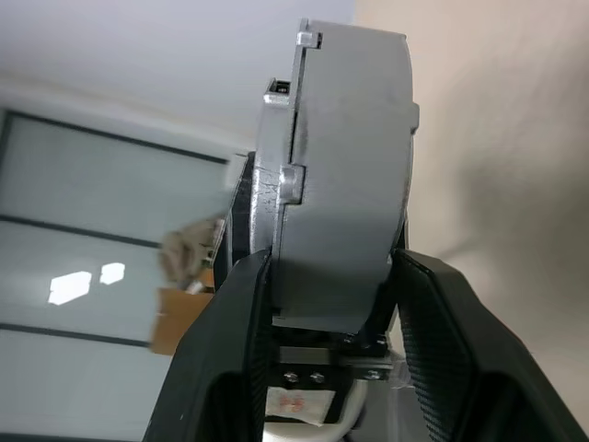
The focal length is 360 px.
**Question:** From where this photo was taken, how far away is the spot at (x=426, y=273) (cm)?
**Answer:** 7.6cm

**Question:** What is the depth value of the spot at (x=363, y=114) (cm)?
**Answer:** 8.3cm

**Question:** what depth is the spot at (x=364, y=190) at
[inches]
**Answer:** 3.2in

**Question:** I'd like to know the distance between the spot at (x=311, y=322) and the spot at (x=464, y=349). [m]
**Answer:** 0.041m

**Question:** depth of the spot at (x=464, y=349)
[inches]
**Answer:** 2.4in

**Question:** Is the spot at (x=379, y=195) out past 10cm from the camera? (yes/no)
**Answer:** no

